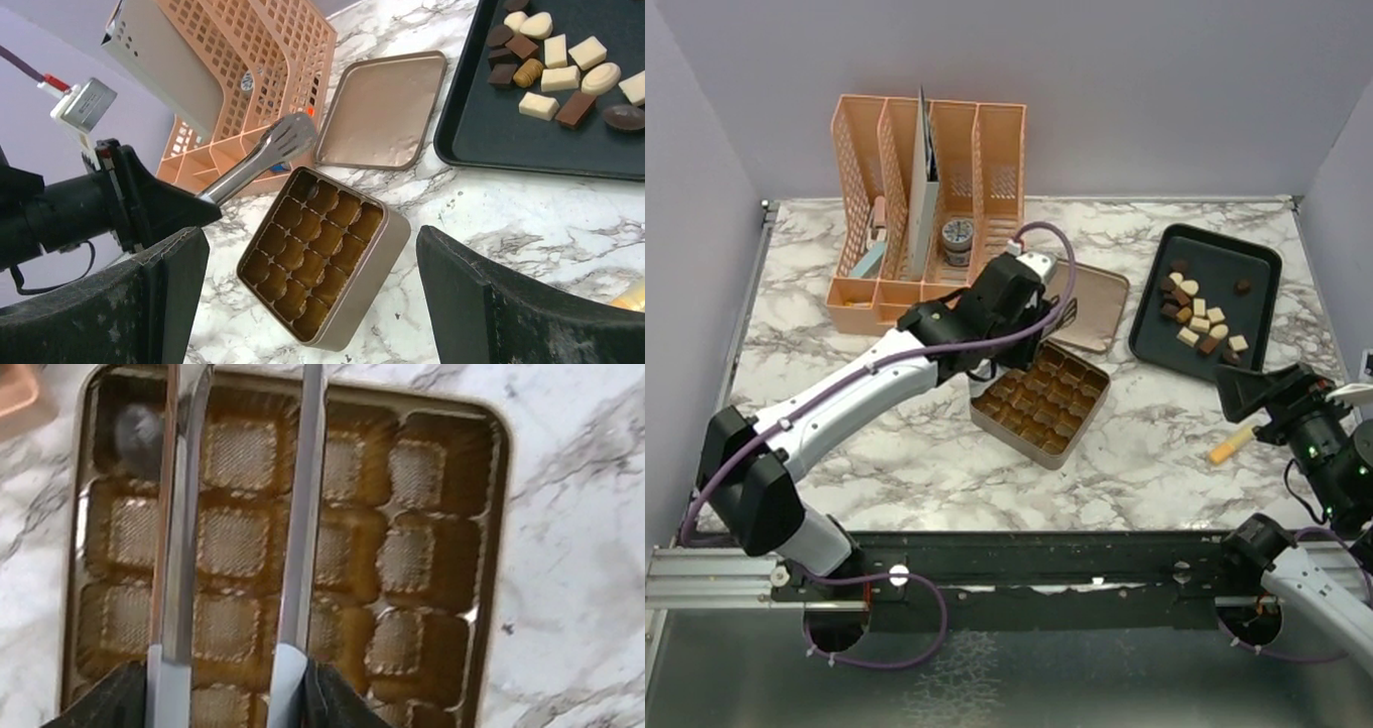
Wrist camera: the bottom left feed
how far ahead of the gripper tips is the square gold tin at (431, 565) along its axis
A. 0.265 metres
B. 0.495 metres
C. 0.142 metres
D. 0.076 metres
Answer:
C
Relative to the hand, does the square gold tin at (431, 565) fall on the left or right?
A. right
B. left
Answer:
A
